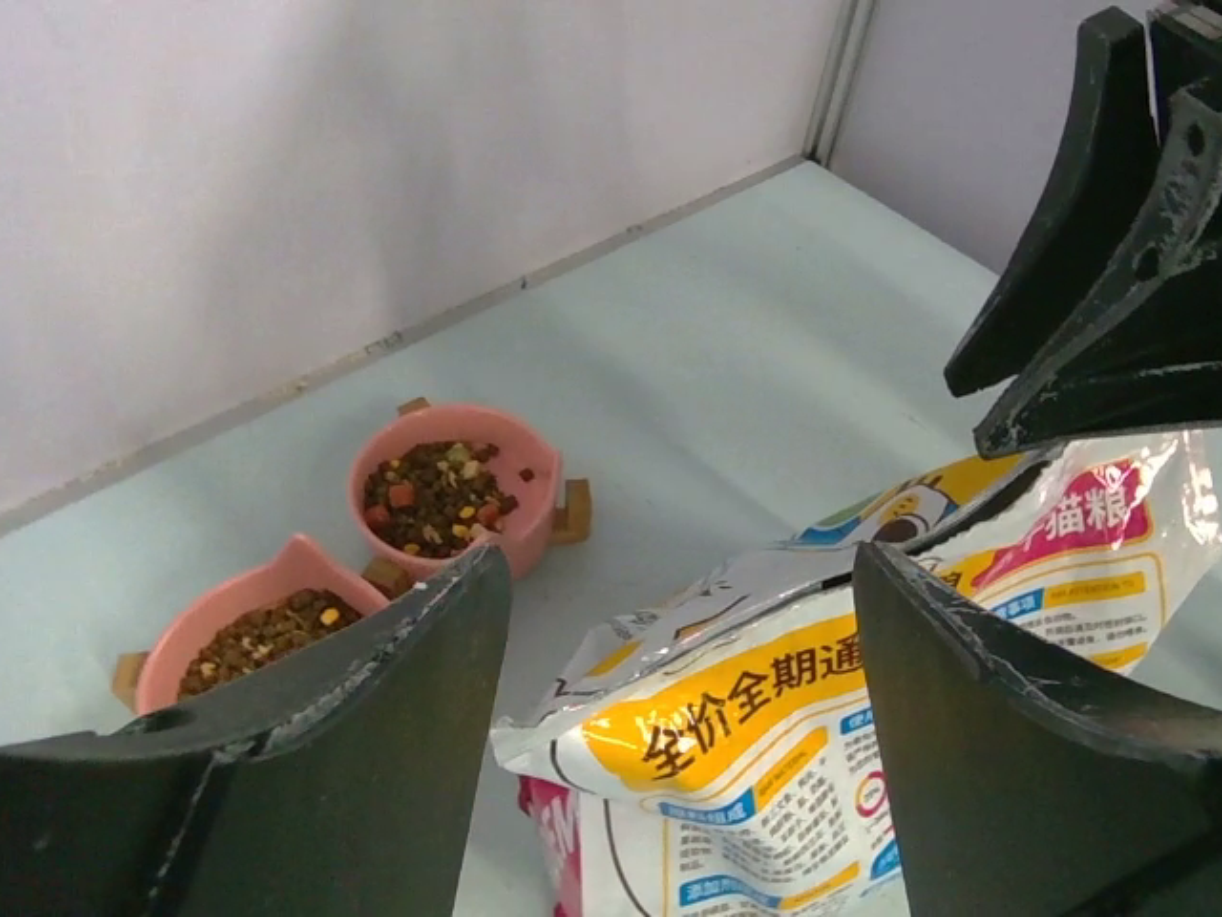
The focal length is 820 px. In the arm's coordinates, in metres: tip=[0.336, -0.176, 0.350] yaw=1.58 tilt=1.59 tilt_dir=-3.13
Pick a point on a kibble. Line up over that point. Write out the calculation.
Kibble: at (279, 629)
Where the gripper would land: (624, 854)
Offset right in the picture ≈ -0.193 m
Offset up in the picture ≈ 0.144 m
Picture right, in the arm's axes = (cos(yaw), sin(yaw)) = (cos(1.58), sin(1.58)) = (-0.009, 1.000)
Picture up, in the arm's axes = (-sin(yaw), cos(yaw)) = (-1.000, -0.009)
Move = offset right · picture right + offset up · picture up = -0.193 · (-0.009, 1.000) + 0.144 · (-1.000, -0.009) = (-0.142, -0.194) m
Goal = tip + move = (0.336, -0.176) + (-0.142, -0.194) = (0.194, -0.370) m
Distance to move = √((-0.142)² + (-0.194)²) = 0.240 m
Already lined up (within 0.02 m)? 0.240 ≥ 0.02, so no
